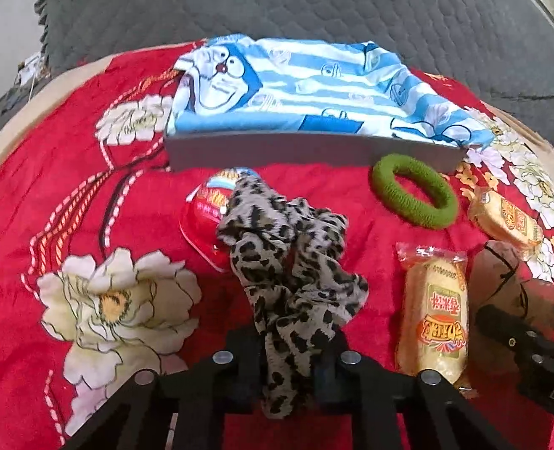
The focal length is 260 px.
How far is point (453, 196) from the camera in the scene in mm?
192

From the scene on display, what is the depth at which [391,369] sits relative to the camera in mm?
118

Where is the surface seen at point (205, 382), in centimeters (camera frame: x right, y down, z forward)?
(-2.2, 4.6, 6.4)

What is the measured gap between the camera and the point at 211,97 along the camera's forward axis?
10.89 inches

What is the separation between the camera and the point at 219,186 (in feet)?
0.51

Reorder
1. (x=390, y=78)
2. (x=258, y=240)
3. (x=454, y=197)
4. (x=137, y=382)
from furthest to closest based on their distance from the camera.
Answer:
1. (x=390, y=78)
2. (x=454, y=197)
3. (x=258, y=240)
4. (x=137, y=382)

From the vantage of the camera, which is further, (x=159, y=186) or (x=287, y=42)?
(x=287, y=42)

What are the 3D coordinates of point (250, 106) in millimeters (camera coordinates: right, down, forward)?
(-30, -129, 262)

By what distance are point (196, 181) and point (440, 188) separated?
207 mm

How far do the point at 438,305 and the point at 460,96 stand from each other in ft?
1.68

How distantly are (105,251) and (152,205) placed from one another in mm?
47

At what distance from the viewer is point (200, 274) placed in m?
0.15

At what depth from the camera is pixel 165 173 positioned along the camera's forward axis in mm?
193

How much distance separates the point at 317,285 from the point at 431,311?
74 millimetres

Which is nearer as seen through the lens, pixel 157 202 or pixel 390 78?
pixel 157 202

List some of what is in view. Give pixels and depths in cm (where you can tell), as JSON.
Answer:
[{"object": "leopard-print cloth", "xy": [290, 255], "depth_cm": 10.6}, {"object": "grey quilted cushion", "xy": [294, 3]}, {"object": "red floral blanket", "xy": [41, 205]}, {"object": "red plastic egg pack", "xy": [205, 213], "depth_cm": 14.8}]

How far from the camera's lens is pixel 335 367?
74mm

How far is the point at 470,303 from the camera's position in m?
0.13
